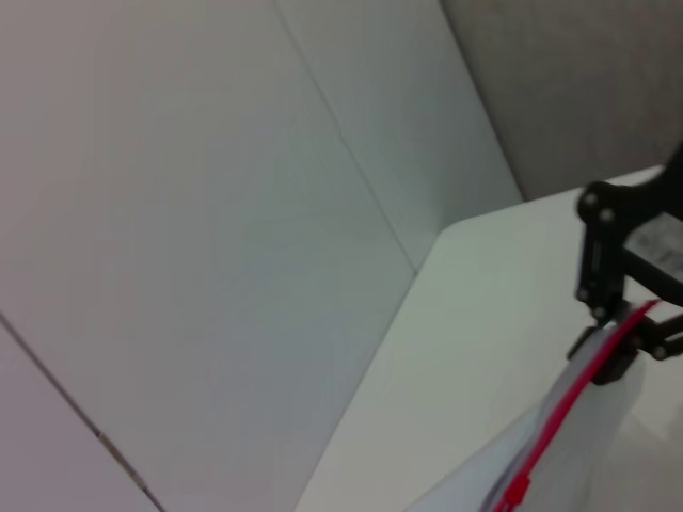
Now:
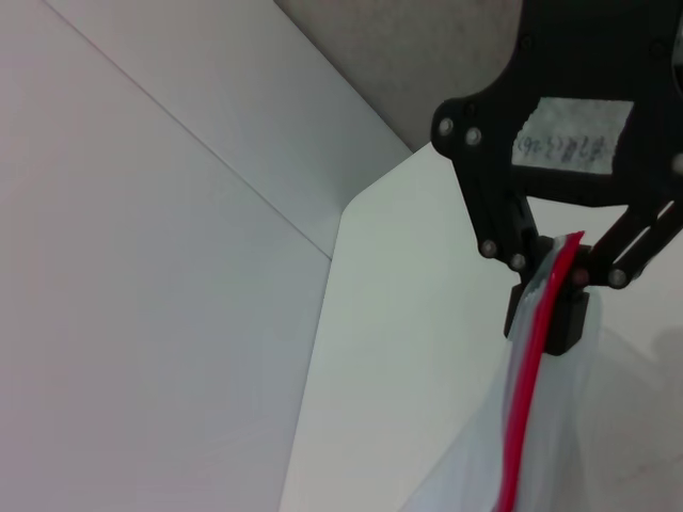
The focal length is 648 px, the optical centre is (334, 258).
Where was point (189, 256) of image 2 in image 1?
[296, 230]
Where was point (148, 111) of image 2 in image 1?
[302, 87]
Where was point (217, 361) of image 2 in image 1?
[292, 332]
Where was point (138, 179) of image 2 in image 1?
[275, 147]
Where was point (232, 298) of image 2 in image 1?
[321, 279]
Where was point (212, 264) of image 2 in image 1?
[314, 243]
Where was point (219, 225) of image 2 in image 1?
[329, 210]
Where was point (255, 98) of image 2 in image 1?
[396, 101]
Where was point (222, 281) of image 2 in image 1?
[317, 261]
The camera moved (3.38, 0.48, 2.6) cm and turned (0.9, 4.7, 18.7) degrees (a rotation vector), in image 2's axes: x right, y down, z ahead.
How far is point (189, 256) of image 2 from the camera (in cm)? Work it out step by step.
Match in image 1: (296, 230)
Lens distortion: small
Without the rotation = (296, 230) rotated by (-0.9, -4.7, -18.7) degrees = (238, 262)
Parallax in x = 238 - 189 = 49 px
Pixels from centre = 238 - 334 = -96 px
Depth = (focal length * move right - pixels from centre * move ahead) / parallax = (648 * 3.38 - (-96) * 2.6) / 49 = (2190.24 - (-249.6)) / 49 = 2439.84 / 49 = 49.8 cm
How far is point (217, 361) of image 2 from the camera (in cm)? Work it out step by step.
Match in image 1: (292, 332)
Lens distortion: small
Without the rotation = (292, 332) rotated by (-0.9, -4.7, -18.7) degrees = (267, 361)
Parallax in x = 267 - 217 = 50 px
Pixels from centre = 267 - 334 = -67 px
Depth = (focal length * move right - pixels from centre * move ahead) / parallax = (648 * 3.38 - (-67) * 2.6) / 50 = (2190.24 - (-174.2)) / 50 = 2364.44 / 50 = 47.3 cm
